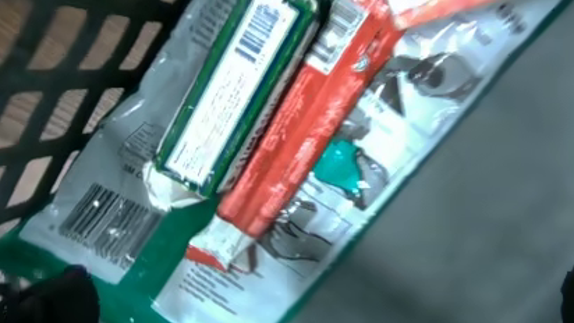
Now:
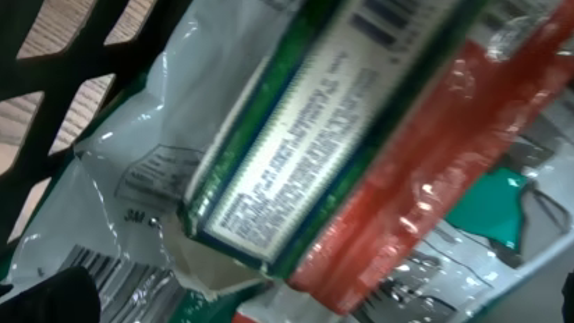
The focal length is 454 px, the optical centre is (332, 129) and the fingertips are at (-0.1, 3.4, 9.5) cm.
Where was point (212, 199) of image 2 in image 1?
[170, 146]
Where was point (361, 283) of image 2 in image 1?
[262, 213]
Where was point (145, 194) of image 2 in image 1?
[136, 156]
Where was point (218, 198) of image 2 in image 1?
[173, 146]
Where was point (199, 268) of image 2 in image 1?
[162, 192]
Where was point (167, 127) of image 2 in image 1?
[149, 112]
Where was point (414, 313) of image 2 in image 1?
[305, 247]
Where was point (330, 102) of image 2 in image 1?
[227, 91]
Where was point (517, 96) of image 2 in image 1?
[337, 93]
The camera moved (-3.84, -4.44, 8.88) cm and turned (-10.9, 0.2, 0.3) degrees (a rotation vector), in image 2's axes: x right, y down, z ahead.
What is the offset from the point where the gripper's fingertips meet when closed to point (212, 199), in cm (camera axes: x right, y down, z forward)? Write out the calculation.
Match in image 1: (170, 146)
Lens distortion: small
Without the rotation = (170, 146) rotated by (10.9, -0.2, -0.3) degrees = (166, 60)
Disparity in y = 60 - 199 = -139 px
Pixels from centre = 60 - 129 = -69 px
Depth = (focal length × move down - pixels from centre × move ahead) / disparity = (454 × (-4.44) - (-69) × 8.88) / (-139) = (-2015.76 - (-612.72)) / (-139) = -1403.04 / (-139) = 10.1 cm
Right of the camera = (x - centre x) × depth / focal length = (212 - 332) × 10.1 / 454 = -2.7 cm
Down from the camera = (y - centre y) × depth / focal length = (199 - 129) × 10.1 / 454 = 1.6 cm
Offset = (right, down, depth) - fingertips = (-2.7, 1.6, 10.1) - (-0.1, 3.4, 9.5) = (-2.6, -1.8, 0.6) cm
Between the fingers? maybe
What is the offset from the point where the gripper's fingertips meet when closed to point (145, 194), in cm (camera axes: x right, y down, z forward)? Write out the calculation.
Match in image 1: (136, 156)
Lens distortion: small
Without the rotation = (136, 156) rotated by (10.9, -0.2, -0.3) degrees = (133, 70)
Disparity in y = 70 - 194 = -124 px
Pixels from centre = 70 - 129 = -59 px
Depth = (focal length × move down - pixels from centre × move ahead) / disparity = (454 × (-4.44) - (-59) × 8.88) / (-124) = (-2015.76 - (-523.92)) / (-124) = -1491.84 / (-124) = 12.0 cm
Right of the camera = (x - centre x) × depth / focal length = (145 - 332) × 12.0 / 454 = -4.9 cm
Down from the camera = (y - centre y) × depth / focal length = (194 - 129) × 12.0 / 454 = 1.7 cm
Offset = (right, down, depth) - fingertips = (-4.9, 1.7, 12.0) - (-0.1, 3.4, 9.5) = (-4.8, -1.7, 2.5) cm
Between the fingers? no
